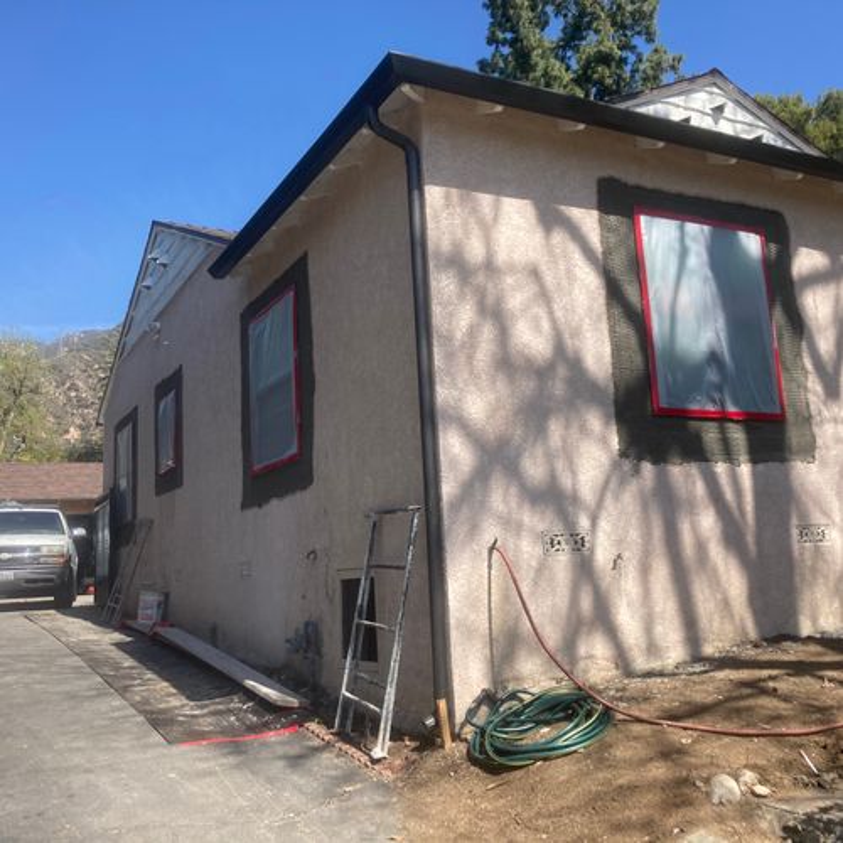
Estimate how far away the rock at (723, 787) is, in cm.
413.7
